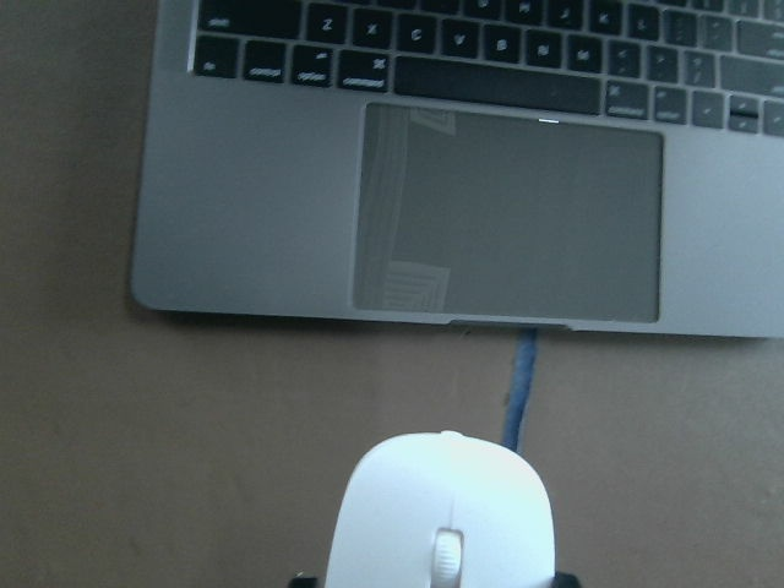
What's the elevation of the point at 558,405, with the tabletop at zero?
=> 0.0 centimeters
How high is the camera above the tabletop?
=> 24.0 centimeters
